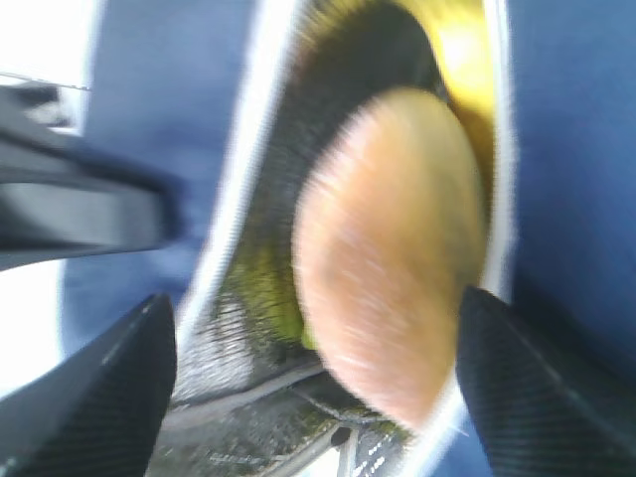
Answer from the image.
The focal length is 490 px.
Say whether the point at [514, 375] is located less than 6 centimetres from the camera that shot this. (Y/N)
N.
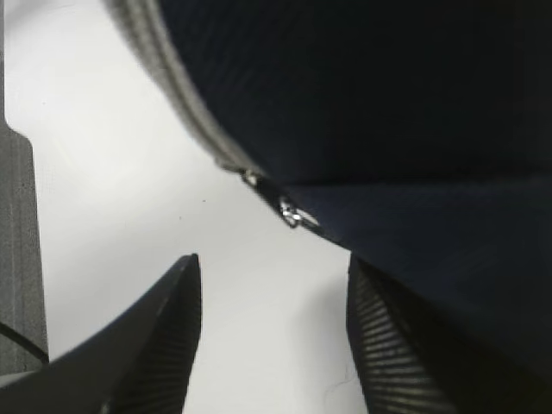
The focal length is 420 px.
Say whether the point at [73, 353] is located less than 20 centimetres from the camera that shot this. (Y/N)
Y.
